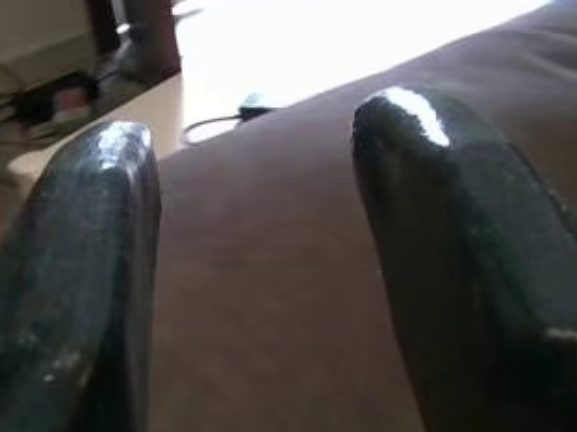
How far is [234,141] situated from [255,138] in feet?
0.044

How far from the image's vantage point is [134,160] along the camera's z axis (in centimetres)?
8.3

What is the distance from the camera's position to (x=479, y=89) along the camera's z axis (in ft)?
1.649

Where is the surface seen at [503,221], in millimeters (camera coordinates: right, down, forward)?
(19, 0, 68)

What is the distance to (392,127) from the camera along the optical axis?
8.9 centimetres

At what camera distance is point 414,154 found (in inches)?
3.22

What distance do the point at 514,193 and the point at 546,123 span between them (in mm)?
438

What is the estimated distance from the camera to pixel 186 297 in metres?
0.362

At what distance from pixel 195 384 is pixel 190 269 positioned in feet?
0.195

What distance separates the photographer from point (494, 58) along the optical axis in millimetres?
543

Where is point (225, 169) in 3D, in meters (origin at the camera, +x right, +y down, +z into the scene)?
(-0.037, -0.027, 0.430)

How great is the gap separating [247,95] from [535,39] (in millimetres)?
476

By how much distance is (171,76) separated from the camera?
106.9cm

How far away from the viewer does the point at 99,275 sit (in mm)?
62

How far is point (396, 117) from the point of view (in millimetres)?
89

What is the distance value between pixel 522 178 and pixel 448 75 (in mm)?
468

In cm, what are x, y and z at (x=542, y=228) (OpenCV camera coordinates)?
(2.2, 0.1, 6.8)
